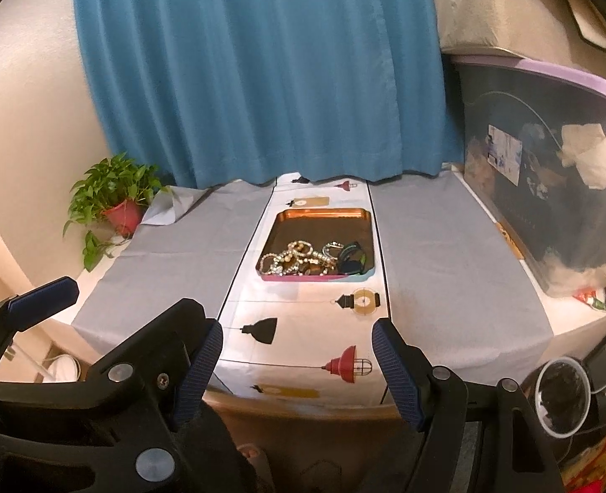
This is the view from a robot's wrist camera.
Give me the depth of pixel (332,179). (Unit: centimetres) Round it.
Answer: 89 centimetres
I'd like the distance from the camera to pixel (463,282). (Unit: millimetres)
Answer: 438 millimetres
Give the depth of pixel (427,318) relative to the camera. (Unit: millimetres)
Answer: 400 millimetres
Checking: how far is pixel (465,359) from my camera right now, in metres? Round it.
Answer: 0.33 metres
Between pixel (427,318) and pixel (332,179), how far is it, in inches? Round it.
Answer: 24 inches
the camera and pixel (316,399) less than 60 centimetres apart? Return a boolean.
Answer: True
